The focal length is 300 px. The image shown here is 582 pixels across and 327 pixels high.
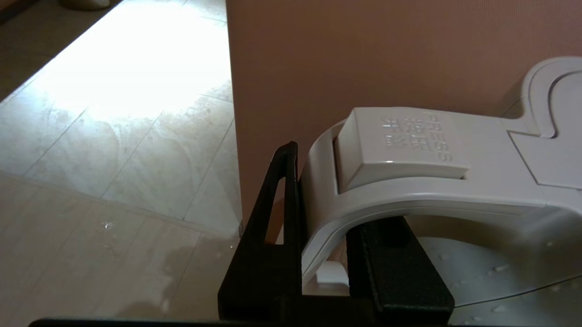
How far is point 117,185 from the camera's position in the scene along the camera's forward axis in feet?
3.836

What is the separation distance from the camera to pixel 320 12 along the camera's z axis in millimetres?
361

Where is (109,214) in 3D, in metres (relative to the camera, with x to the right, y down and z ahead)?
(-0.661, 0.188, 1.102)

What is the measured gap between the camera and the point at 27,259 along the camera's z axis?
0.998m

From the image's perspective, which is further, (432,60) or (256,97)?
(256,97)

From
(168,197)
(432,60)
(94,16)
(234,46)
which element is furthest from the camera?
(94,16)

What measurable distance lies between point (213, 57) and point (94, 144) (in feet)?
2.355

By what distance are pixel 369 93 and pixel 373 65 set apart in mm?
47

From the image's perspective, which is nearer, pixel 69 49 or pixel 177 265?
pixel 177 265

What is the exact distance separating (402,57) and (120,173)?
1.169 m

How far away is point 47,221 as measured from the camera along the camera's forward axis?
107.2 cm

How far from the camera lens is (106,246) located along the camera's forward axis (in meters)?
1.040

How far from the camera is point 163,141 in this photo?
1294 mm

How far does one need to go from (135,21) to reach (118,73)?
1.357 feet

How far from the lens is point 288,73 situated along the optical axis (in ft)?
1.476

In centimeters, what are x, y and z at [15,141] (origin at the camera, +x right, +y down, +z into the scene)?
(-112.6, -8.9, 124.3)

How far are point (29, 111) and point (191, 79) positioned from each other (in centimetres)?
69.6

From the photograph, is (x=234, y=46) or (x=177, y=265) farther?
(x=177, y=265)

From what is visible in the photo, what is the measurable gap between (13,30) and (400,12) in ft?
6.728

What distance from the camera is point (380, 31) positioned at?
358mm

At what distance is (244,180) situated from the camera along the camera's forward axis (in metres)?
0.769

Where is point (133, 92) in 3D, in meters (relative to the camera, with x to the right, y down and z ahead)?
(-0.739, -0.332, 1.422)

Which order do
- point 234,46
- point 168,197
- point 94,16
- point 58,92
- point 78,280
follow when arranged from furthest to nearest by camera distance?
point 94,16
point 58,92
point 168,197
point 78,280
point 234,46
